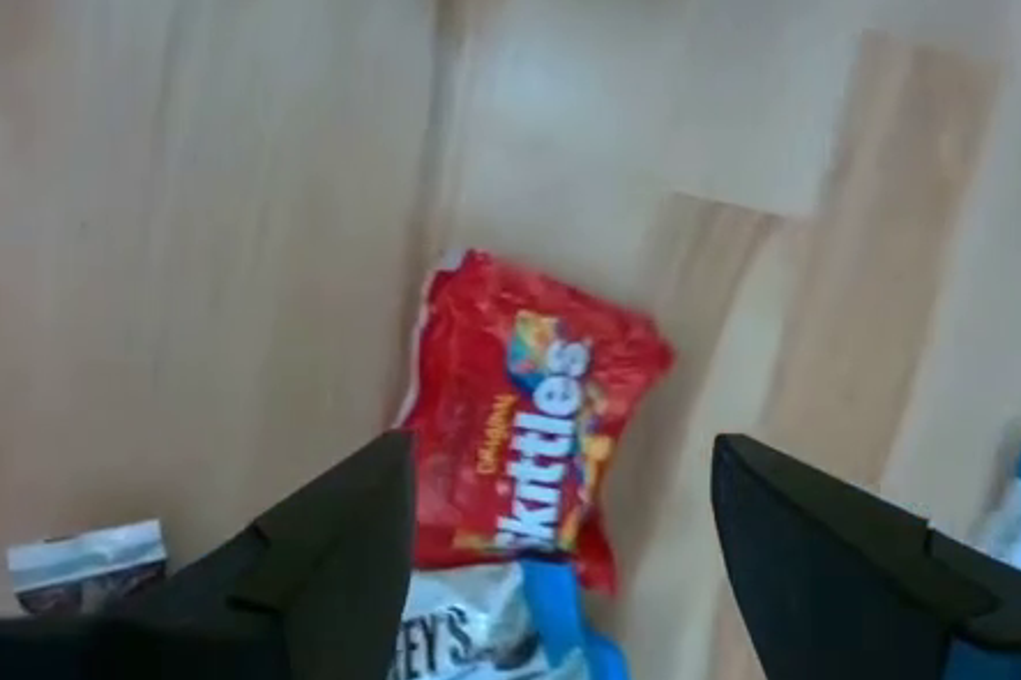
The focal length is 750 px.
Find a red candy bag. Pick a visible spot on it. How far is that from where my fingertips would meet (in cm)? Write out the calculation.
Where the fingertips would meet: pixel (569, 465), depth ≈ 11.0 cm
Red candy bag: pixel (542, 360), depth ≈ 17.2 cm
Forward = object depth - fingertip depth = 17.2 - 11.0 = 6.2 cm
Right of the fingertips ≈ 0.0 cm
Down from the fingertips ≈ -1.3 cm
Total distance = sqrt(forward^2 + right^2 + down^2) = sqrt(6.2^2 + 0.0^2 + (-1.3)^2) = 6.3 cm
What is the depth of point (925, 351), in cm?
20.6
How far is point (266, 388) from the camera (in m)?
0.176
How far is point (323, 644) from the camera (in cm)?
6.6
